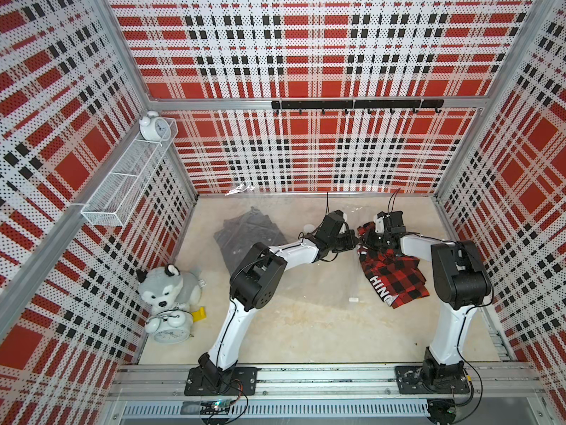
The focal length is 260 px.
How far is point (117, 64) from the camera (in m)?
0.790
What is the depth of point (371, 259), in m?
0.983
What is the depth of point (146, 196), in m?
0.926
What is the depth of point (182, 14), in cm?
73.4
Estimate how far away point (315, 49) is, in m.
0.800
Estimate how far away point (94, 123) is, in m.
0.701
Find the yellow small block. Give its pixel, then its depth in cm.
(200, 315), 85.0 cm
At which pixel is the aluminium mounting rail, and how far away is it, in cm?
(510, 380), 76.0 cm
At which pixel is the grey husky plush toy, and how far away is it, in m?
(166, 288), 0.739 m
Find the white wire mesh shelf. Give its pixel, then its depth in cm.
(112, 203), 69.4 cm
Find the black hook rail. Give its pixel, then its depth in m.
(391, 105), 0.893 m
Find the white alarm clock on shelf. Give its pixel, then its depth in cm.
(152, 127), 81.0 cm
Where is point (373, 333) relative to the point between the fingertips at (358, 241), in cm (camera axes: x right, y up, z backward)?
2.0, -28.5, 13.7
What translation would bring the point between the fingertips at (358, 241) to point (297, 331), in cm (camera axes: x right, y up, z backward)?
-22.8, -28.2, 13.5
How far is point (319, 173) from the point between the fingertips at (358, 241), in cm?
40.6
